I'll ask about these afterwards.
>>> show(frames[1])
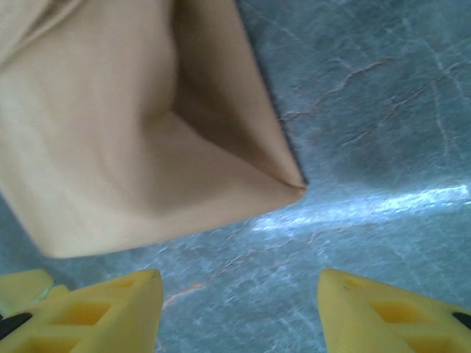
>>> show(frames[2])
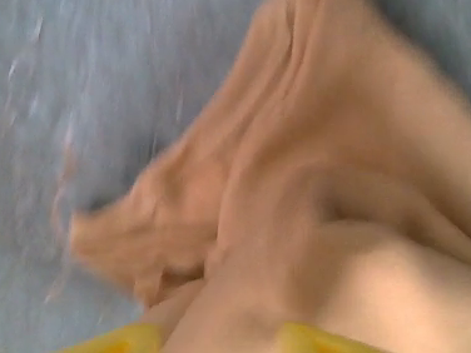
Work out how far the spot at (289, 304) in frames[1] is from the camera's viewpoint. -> Roughly 160 mm.
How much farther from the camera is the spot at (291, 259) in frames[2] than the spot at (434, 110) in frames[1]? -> 55 mm.
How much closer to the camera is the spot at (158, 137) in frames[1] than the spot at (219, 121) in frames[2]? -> 43 mm.
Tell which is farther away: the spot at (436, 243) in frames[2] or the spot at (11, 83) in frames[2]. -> The spot at (11, 83) in frames[2].
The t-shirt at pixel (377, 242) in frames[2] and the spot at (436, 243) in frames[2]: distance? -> Roughly 16 mm.
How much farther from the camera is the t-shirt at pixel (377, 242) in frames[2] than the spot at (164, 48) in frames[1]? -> 24 mm.
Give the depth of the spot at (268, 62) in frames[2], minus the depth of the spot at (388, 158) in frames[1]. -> 38 mm.
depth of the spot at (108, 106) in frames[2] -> Roughly 193 mm.
